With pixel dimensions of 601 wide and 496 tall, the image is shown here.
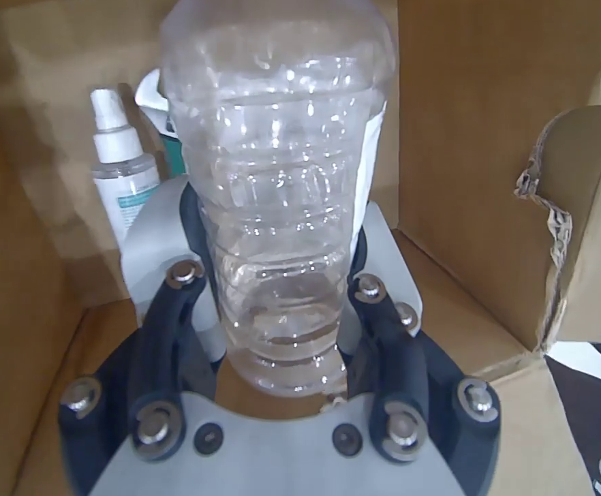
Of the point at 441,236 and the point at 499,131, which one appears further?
the point at 441,236

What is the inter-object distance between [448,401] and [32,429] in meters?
0.26

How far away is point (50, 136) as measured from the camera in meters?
0.21

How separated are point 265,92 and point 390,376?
6.6 cm

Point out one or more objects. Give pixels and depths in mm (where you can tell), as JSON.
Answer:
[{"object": "clear plastic bottle", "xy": [280, 131]}, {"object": "box", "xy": [470, 85], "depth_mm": 192}, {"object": "small white spray bottle", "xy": [118, 159], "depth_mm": 199}]

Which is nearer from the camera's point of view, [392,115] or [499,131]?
[499,131]

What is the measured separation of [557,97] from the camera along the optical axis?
5.75 inches

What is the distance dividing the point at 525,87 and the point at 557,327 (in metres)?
0.13

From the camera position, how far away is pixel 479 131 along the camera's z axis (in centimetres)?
19.7

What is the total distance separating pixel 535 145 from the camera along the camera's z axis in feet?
0.54

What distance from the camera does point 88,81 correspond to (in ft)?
0.65

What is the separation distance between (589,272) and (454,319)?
8.6 cm

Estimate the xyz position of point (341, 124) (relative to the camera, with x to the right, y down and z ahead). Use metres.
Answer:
(0.010, -0.030, 0.076)

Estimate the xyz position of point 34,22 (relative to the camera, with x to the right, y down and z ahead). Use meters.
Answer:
(-0.169, -0.141, 0.172)

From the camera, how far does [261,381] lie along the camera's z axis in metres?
0.13

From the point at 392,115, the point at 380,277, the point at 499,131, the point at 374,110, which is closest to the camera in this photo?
the point at 374,110

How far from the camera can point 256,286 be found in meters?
0.10

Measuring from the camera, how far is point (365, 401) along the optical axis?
6.7cm
